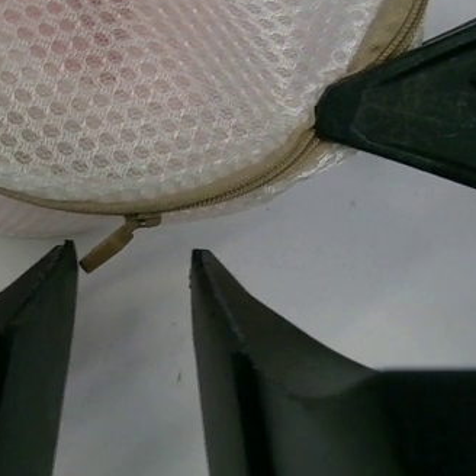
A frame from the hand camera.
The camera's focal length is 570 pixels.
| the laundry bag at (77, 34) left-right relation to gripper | left |
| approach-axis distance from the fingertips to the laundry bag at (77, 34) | 2.8 cm |
